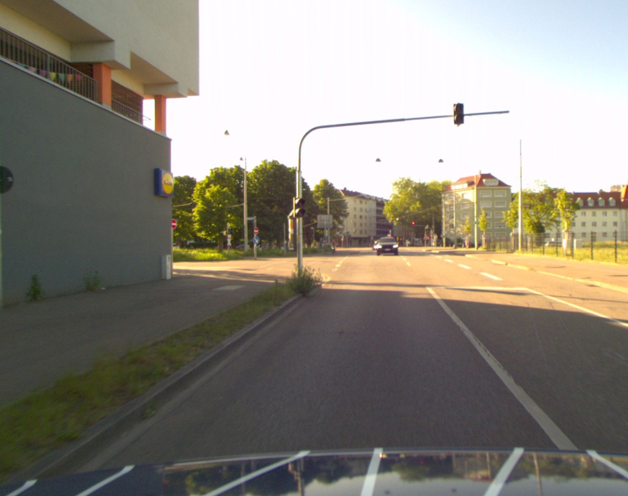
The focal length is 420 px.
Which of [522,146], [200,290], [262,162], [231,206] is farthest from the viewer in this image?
[262,162]

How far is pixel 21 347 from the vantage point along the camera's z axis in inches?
282

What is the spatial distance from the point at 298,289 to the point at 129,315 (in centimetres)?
413

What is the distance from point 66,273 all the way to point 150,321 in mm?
4859

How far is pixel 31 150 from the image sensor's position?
11.4 m

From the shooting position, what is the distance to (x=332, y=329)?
314 inches

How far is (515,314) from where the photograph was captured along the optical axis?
27.6 feet

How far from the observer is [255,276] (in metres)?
19.1

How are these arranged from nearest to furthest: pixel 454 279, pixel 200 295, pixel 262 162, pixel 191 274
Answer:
pixel 200 295 → pixel 454 279 → pixel 191 274 → pixel 262 162

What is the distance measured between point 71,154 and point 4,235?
3.07 metres

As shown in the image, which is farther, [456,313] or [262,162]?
[262,162]

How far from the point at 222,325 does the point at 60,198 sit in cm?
677

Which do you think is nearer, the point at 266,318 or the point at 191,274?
the point at 266,318

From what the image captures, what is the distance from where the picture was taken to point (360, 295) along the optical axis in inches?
477

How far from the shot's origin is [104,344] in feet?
23.5

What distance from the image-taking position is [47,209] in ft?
38.9

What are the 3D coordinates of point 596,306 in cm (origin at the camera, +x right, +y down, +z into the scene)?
(708, 146, 936)

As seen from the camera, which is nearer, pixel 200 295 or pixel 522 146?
pixel 200 295

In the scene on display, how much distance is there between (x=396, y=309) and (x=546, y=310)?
343 centimetres

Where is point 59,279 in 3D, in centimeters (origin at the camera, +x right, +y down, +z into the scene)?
(-653, 81, 1225)

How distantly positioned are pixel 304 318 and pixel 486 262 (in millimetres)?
21762

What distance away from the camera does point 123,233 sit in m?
14.8

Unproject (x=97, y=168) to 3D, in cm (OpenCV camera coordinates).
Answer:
(-626, -240, 1364)
